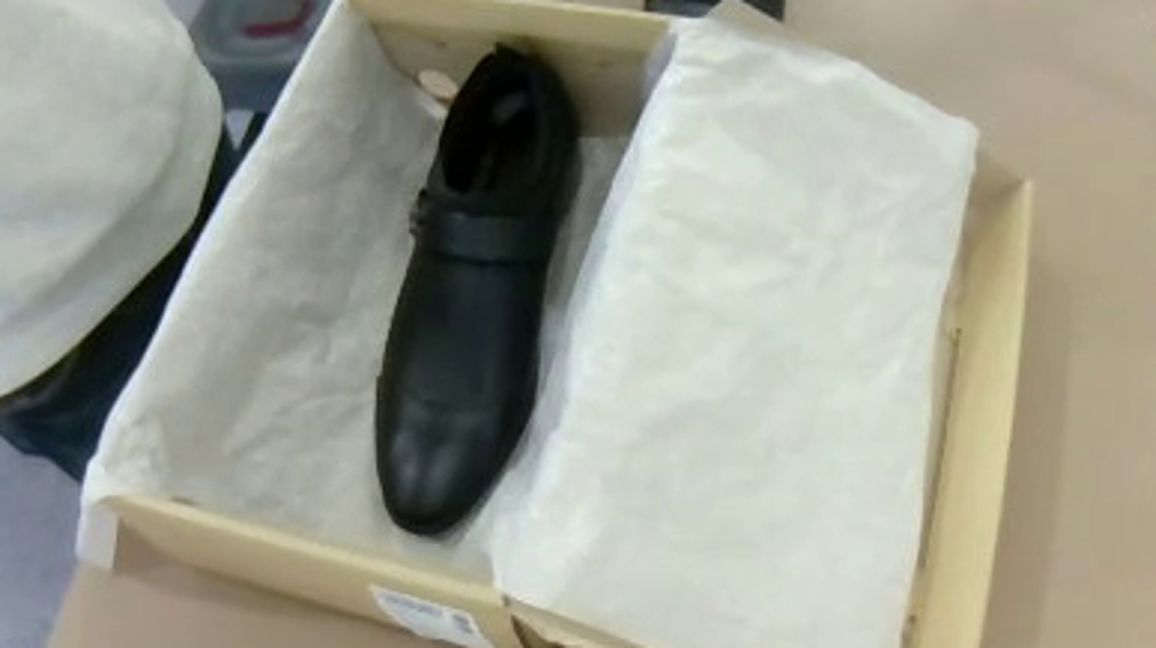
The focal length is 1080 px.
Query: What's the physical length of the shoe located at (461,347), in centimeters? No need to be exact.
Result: It comes to about 28 cm.
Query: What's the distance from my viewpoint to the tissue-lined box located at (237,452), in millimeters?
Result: The depth is 601 mm.
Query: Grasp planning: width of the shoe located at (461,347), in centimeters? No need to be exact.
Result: I'd estimate 8 cm.
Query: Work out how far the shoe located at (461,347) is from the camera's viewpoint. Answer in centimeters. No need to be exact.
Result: Depth: 57 cm.
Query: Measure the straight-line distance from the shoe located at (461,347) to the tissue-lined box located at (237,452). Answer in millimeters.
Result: Estimated: 150 mm.
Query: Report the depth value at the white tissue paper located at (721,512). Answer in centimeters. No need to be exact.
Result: Depth: 49 cm.
